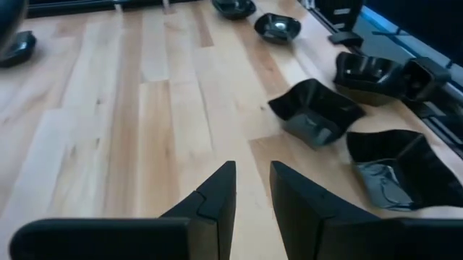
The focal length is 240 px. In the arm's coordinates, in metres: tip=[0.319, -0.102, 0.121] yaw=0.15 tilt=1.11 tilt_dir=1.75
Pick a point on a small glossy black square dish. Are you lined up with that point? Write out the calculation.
Small glossy black square dish: pixel (410, 181)
Going straight down, the gripper lands at: (253, 256)
Offset right in the picture ≈ 0.170 m
Offset up in the picture ≈ 0.070 m
Picture right, in the arm's axes = (cos(yaw), sin(yaw)) = (cos(0.15), sin(0.15)) = (0.989, 0.149)
Picture up, in the arm's axes = (-sin(yaw), cos(yaw)) = (-0.149, 0.989)
Move = offset right · picture right + offset up · picture up = 0.170 · (0.989, 0.149) + 0.070 · (-0.149, 0.989) = (0.158, 0.095) m
New position = tip + move = (0.319, -0.102) + (0.158, 0.095) = (0.477, -0.007) m
Length of the move = √(0.158² + 0.095²) = 0.184 m
Lined up (within 0.02 m)? 0.184 ≥ 0.02, so no
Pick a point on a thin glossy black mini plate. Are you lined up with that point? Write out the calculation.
Thin glossy black mini plate: pixel (369, 79)
Going straight down, the gripper lands at: (253, 256)
Offset right in the picture ≈ 0.189 m
Offset up in the picture ≈ 0.241 m
Picture right, in the arm's axes = (cos(yaw), sin(yaw)) = (cos(0.15), sin(0.15)) = (0.989, 0.149)
Picture up, in the arm's axes = (-sin(yaw), cos(yaw)) = (-0.149, 0.989)
Move = offset right · picture right + offset up · picture up = 0.189 · (0.989, 0.149) + 0.241 · (-0.149, 0.989) = (0.151, 0.267) m
New position = tip + move = (0.319, -0.102) + (0.151, 0.267) = (0.470, 0.165) m
Length of the move = √(0.151² + 0.267²) = 0.307 m
Lined up (within 0.02 m)? 0.307 ≥ 0.02, so no
